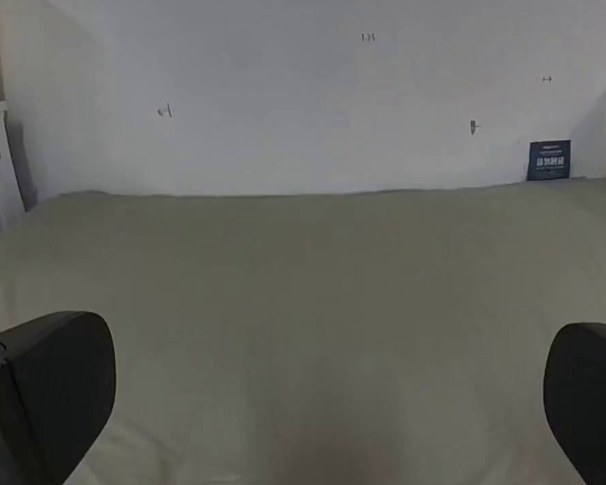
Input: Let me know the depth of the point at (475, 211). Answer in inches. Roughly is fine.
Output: 38 in
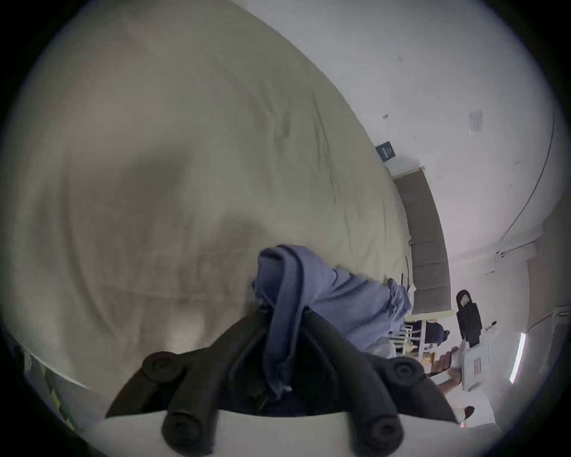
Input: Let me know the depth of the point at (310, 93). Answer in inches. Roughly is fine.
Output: 13 in
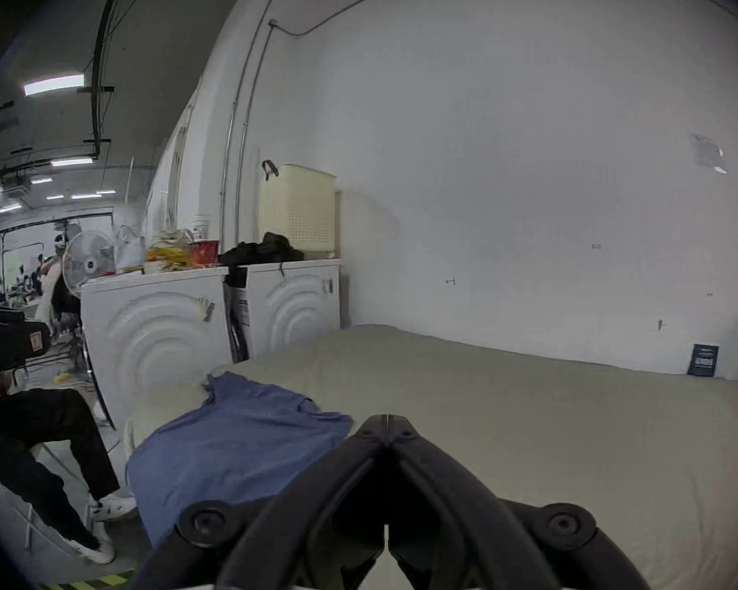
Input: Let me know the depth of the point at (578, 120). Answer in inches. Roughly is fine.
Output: 27 in
